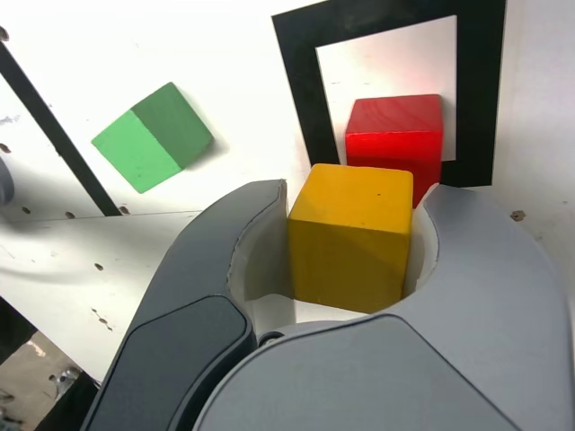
Operator: Find the true width of the yellow cube at (350, 215).
Robot: Approx. 37 millimetres.
Operator: For this photo, is the red cube at (393, 132) or the yellow cube at (350, 215) closer to the camera?
Robot: The yellow cube.
